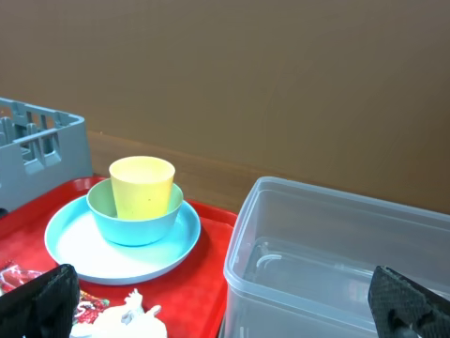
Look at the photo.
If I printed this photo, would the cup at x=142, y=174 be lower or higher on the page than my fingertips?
higher
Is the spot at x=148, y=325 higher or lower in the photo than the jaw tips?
lower
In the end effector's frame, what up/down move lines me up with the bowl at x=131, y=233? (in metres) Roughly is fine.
down by 0.14 metres
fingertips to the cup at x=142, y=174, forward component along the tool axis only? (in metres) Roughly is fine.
around 0.26 metres
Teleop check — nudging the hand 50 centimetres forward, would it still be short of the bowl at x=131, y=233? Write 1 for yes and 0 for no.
0
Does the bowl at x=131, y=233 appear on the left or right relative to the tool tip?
left
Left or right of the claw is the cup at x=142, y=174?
left
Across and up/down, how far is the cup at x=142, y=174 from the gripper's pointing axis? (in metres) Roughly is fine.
left by 0.10 metres / down by 0.09 metres
